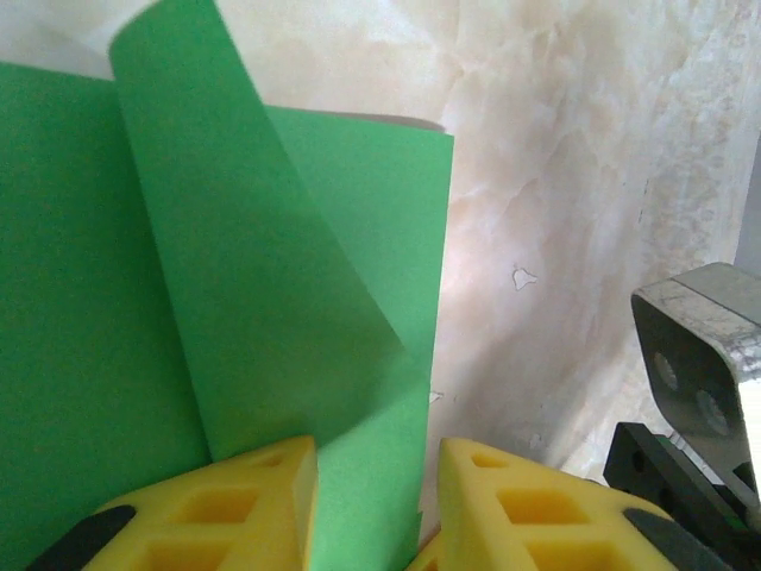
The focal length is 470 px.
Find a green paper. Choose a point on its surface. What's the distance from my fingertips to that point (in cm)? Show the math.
Where the fingertips would meet: pixel (376, 460), depth ≈ 9.4 cm
Green paper: pixel (83, 309), depth ≈ 5.8 cm
Forward = object depth − fingertip depth = 5.8 − 9.4 = -3.6 cm
Right of the fingertips ≈ -3.7 cm
Down from the fingertips ≈ -3.2 cm
Straight-line distance = √(forward² + right² + down²) = √((-3.6)² + (-3.7)² + (-3.2)²) = 6.1 cm
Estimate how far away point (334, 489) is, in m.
0.10
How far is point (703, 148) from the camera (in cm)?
28.4
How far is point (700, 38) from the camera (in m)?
0.24
